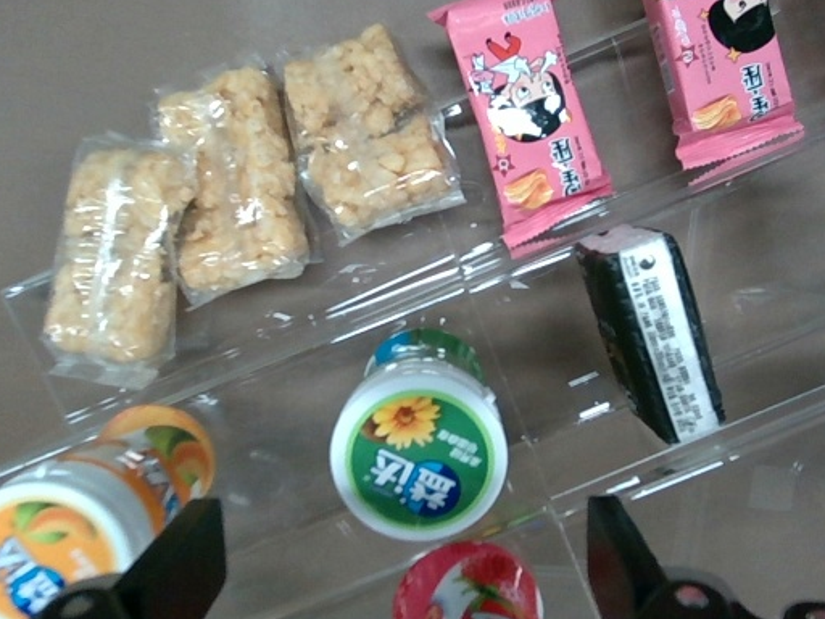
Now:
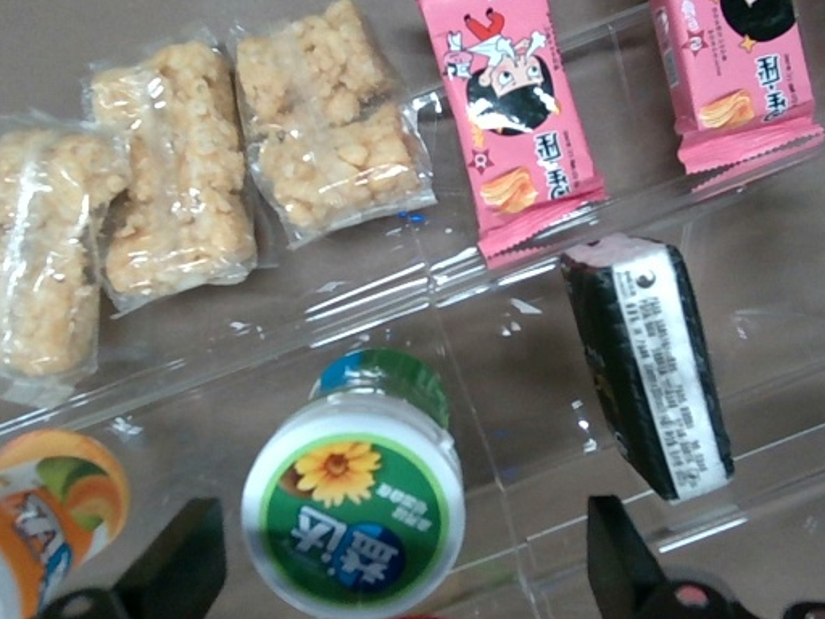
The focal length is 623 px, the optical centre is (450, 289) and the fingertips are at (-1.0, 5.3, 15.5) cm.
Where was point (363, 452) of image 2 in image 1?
[426, 404]
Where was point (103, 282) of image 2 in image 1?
[179, 280]
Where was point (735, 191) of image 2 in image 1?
[725, 184]
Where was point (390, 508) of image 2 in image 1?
[448, 449]
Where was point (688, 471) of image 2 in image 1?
[687, 419]
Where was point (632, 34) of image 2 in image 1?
[633, 45]
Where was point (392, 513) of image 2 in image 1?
[449, 453]
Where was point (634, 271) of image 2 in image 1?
[637, 256]
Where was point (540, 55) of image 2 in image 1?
[553, 71]
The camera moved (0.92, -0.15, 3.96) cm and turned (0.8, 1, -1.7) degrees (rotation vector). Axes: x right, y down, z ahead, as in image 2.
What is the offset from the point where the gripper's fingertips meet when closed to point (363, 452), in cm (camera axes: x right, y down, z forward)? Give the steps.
Same point in image 1: (426, 404)
Lens distortion: small
With the camera's turn undone = (426, 404) rotated by (-0.8, -1, 1.7) degrees = (411, 412)
Parallax in x = 411 - 363 = 48 px
Pixels from centre = 411 - 450 = -39 px
Depth = (focal length * move right - pixels from centre * move ahead) / parallax = (623 * 0.92 - (-39) * 3.96) / 48 = (573.16 - (-154.44)) / 48 = 727.6 / 48 = 15.2 cm
Right of the camera = (x - centre x) * depth / focal length = (363 - 450) * 15.2 / 623 = -2.1 cm
Down from the camera = (y - centre y) * depth / focal length = (452 - 289) * 15.2 / 623 = 4.0 cm
Offset = (right, down, depth) - fingertips = (-2.1, 4.0, 15.2) - (-1.0, 5.3, 15.5) = (-1.1, -1.3, -0.3) cm
Between the fingers? maybe
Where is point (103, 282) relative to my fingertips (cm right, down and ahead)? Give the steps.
Same point in image 1: (179, 280)
Lens distortion: small
With the camera's turn undone = (179, 280) rotated by (-0.8, -1, 1.7) degrees = (166, 280)
Parallax in x = 166 - 103 = 63 px
Pixels from centre = 166 - 450 = -284 px
Depth = (focal length * move right - pixels from centre * move ahead) / parallax = (623 * 0.92 - (-284) * 3.96) / 63 = (573.16 - (-1124.64)) / 63 = 1697.8 / 63 = 26.9 cm
Right of the camera = (x - centre x) * depth / focal length = (103 - 450) * 26.9 / 623 = -15.0 cm
Down from the camera = (y - centre y) * depth / focal length = (282 - 289) * 26.9 / 623 = -0.3 cm
Offset = (right, down, depth) - fingertips = (-15.0, -0.3, 26.9) - (-1.0, 5.3, 15.5) = (-14.0, -5.6, 11.4) cm
Between the fingers? no
